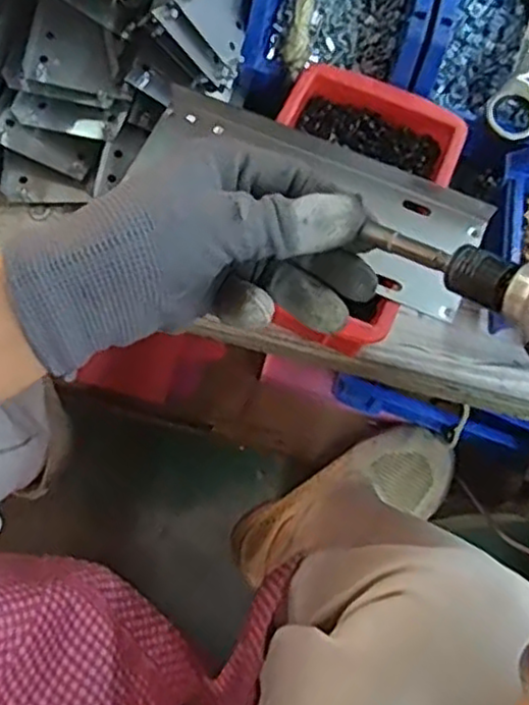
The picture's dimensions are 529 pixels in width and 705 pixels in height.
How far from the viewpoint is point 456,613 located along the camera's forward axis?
0.31m

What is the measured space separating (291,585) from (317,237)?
0.946 feet

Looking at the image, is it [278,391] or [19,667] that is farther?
[278,391]

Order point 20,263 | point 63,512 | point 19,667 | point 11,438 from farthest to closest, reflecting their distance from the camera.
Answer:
point 63,512 > point 11,438 > point 19,667 > point 20,263

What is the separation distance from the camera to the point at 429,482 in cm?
72.5

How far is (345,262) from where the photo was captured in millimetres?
296

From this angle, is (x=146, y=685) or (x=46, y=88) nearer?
(x=46, y=88)

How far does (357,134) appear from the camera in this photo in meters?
0.40

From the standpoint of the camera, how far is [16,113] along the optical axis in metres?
0.39

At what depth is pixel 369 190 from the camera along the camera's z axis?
0.37 meters

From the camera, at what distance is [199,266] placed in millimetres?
273

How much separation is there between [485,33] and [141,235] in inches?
11.57

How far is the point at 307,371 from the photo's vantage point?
76.1 cm

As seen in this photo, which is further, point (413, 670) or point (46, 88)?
point (46, 88)

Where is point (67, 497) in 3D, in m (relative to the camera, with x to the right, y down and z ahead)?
(-0.294, 0.207, 1.083)

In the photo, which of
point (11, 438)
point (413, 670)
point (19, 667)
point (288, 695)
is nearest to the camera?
point (413, 670)

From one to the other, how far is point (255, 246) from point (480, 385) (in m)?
0.18

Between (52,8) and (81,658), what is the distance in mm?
405

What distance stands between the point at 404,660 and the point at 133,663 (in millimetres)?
268

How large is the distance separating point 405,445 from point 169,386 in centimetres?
24.7

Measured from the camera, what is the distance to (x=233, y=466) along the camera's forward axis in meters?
1.15

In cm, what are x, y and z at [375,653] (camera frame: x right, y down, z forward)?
(4.6, 12.4, 32.7)

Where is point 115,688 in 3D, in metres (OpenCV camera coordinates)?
(-0.099, 0.215, 0.501)
